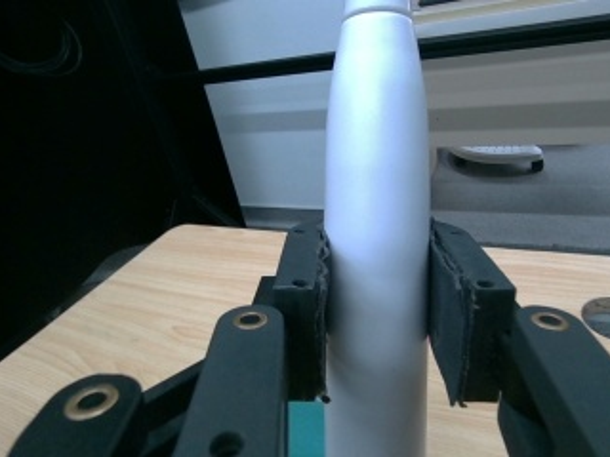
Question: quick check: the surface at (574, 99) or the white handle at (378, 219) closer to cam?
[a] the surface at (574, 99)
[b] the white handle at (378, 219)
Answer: b

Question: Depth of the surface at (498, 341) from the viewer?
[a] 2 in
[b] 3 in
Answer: b

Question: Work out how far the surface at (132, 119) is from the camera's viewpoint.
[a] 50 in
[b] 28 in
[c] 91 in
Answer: a

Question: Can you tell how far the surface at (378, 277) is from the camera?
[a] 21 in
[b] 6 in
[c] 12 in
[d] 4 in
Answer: d

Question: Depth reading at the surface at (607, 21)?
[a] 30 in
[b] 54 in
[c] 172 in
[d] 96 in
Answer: a

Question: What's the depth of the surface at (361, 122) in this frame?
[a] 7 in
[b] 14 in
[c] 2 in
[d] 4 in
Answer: d

